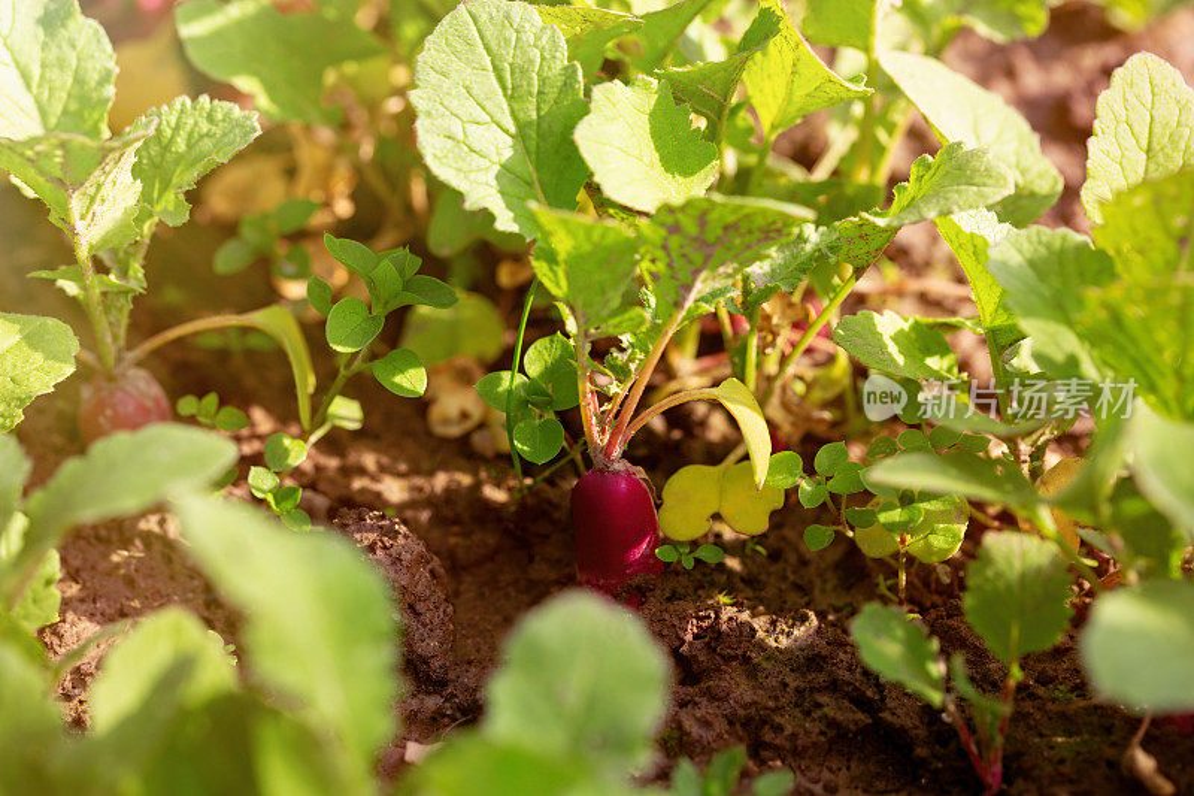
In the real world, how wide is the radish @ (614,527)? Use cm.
2.2 centimeters
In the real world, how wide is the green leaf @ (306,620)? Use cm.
2.7 centimeters
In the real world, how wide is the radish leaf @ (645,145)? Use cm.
3.5 centimeters
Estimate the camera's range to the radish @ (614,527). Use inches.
13.1 inches
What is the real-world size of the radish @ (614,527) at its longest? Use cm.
3.2 centimeters
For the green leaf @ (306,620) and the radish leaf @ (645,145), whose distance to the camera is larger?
the radish leaf
